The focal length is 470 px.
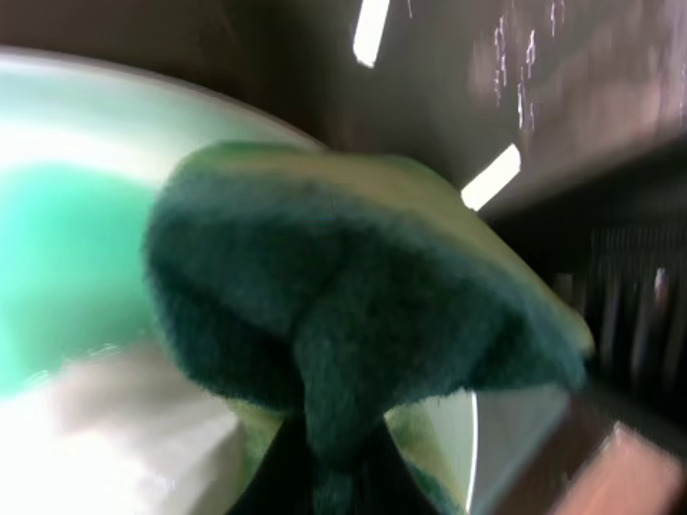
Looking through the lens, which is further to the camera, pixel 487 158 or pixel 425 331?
pixel 487 158

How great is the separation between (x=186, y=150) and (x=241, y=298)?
0.097ft

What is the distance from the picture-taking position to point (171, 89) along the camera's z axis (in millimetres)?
83

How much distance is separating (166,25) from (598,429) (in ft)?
0.749

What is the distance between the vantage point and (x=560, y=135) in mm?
149

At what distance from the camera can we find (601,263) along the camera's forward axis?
7.6cm

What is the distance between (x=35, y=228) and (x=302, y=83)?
58 mm

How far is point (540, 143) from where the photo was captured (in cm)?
14.4

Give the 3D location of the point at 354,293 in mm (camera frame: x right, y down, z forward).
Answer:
(2, 6, 76)

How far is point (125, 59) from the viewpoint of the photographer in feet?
0.257

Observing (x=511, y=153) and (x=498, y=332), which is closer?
(x=498, y=332)

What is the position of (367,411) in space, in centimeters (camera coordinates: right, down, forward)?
(0.4, 2.5, 7.6)

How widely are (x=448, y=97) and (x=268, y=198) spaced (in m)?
0.067

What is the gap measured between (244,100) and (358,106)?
0.090ft

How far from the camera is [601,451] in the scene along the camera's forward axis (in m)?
0.216

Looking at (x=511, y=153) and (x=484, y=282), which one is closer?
(x=484, y=282)

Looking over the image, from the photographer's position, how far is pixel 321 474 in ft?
0.248

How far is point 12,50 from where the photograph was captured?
70mm

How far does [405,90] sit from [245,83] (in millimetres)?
41

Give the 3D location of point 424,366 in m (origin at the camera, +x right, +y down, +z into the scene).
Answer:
(0.013, 0.018, 0.077)

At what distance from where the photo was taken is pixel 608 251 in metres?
0.074
